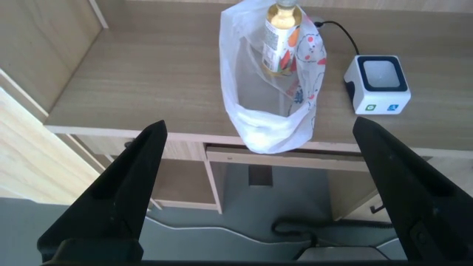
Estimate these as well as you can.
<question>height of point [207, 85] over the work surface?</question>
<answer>It's 0.0 centimeters up.</answer>
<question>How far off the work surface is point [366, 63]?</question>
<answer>Its height is 6.4 centimeters.</answer>
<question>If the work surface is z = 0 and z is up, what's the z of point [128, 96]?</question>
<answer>Its height is 0.0 centimeters.</answer>
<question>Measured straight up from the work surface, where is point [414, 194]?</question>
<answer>It's 32.0 centimeters up.</answer>
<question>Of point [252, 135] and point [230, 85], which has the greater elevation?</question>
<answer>It's point [230, 85].</answer>
